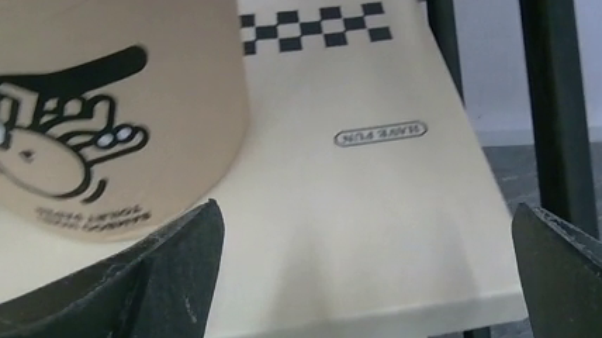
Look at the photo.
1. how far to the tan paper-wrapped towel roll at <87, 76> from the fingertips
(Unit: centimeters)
The gap is 9 centimeters.
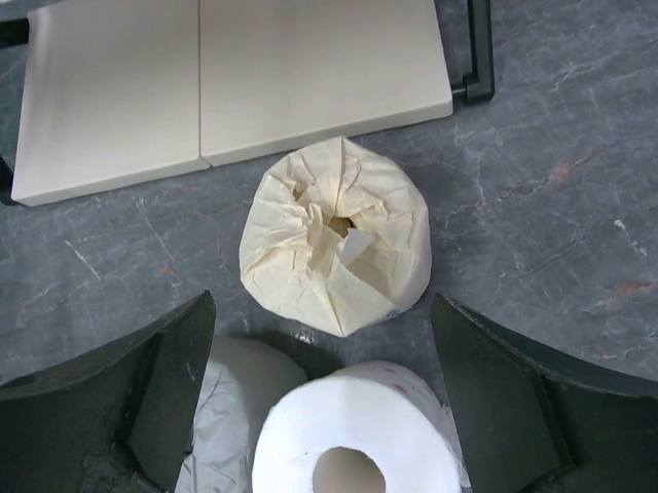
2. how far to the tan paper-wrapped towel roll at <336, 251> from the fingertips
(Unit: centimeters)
The gap is 6 centimeters.
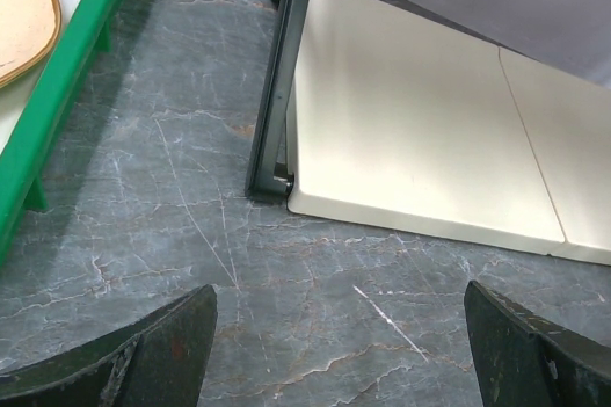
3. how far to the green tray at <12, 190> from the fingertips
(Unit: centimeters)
The gap is 14 centimeters.
